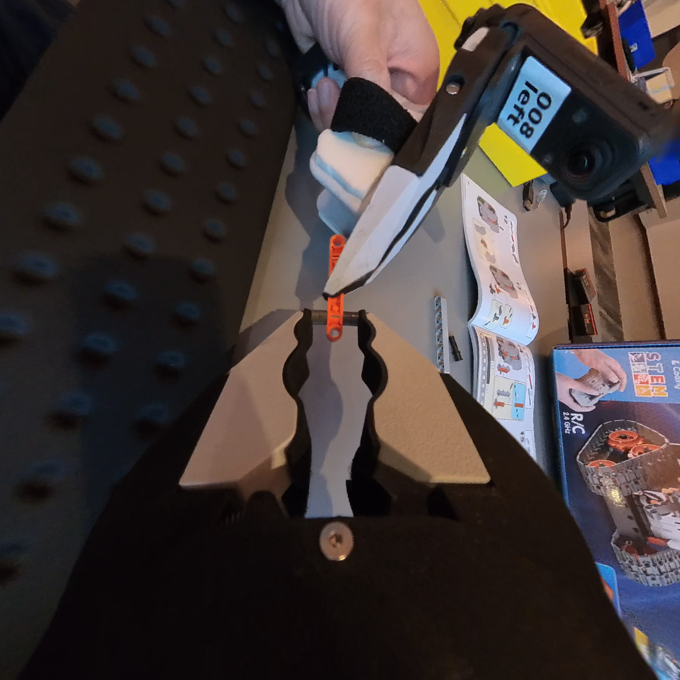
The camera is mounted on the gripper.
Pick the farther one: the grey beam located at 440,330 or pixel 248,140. Comparing how far the grey beam located at 440,330 and pixel 248,140 are from the camera, the farther is the grey beam located at 440,330.
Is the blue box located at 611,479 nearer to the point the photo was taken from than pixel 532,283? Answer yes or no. Yes.
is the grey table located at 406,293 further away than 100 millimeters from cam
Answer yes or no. Yes.
